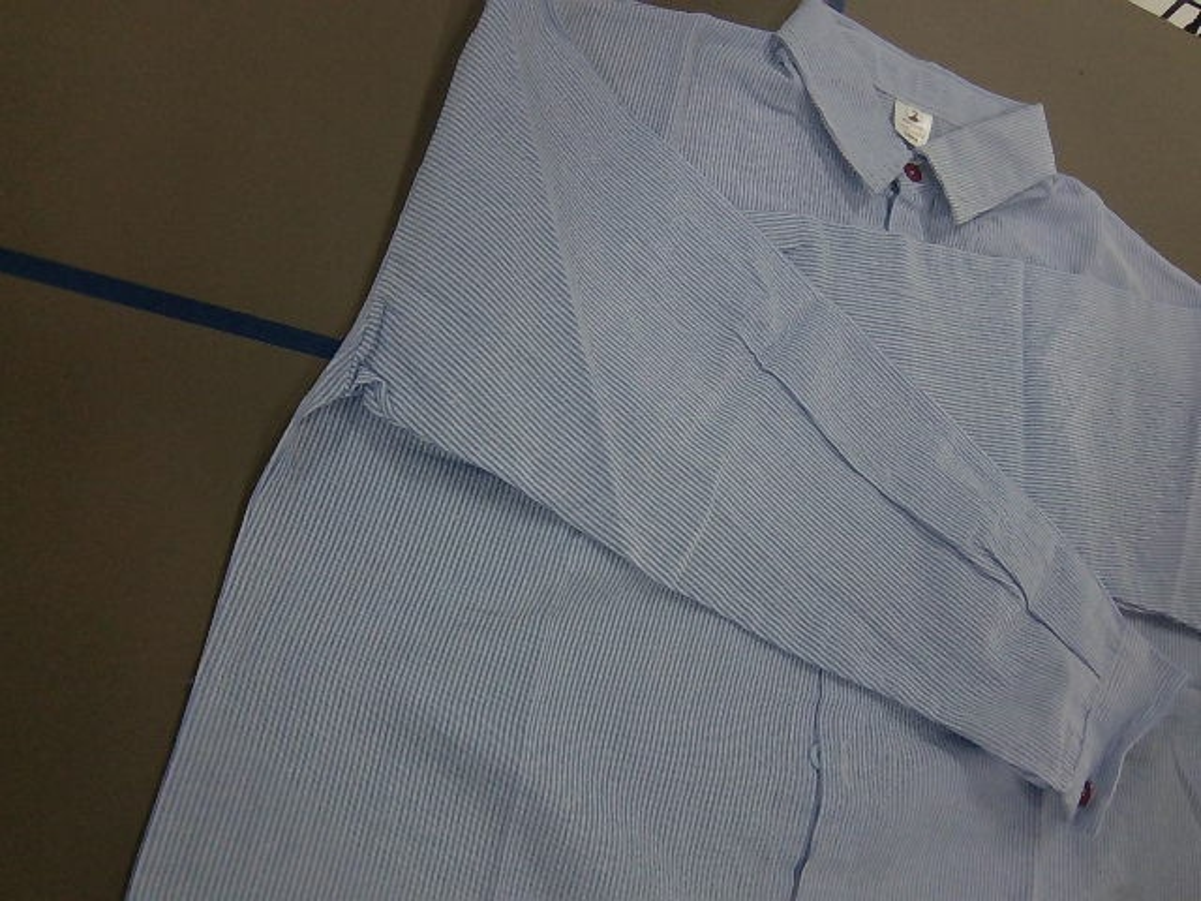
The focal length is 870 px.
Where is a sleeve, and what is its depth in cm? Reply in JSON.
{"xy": [577, 323], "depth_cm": 40.6}
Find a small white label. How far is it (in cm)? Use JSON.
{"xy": [911, 122], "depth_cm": 50.6}
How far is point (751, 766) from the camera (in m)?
0.389
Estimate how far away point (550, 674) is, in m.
0.368
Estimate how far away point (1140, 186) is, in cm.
56.7
